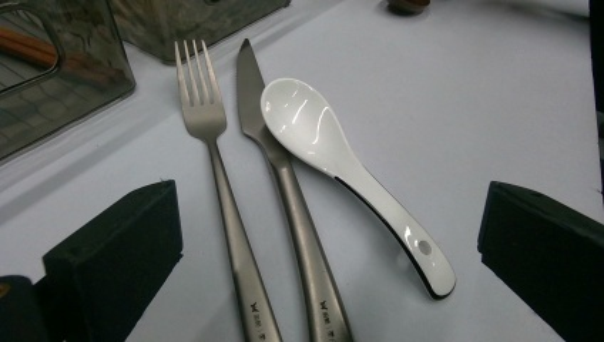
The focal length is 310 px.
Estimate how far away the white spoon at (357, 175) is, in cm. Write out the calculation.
Actual size ≈ 13.1 cm
Endpoints: (267, 85), (454, 273)
Size in the image = √((454 - 267)² + (273 - 85)²) = 265 px
Distance = focal length · actual size / size in the image = 310 · 13.1 / 265 = 15.3 cm
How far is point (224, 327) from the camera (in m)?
0.12
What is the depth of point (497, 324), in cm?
12.7
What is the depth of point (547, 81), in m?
0.26
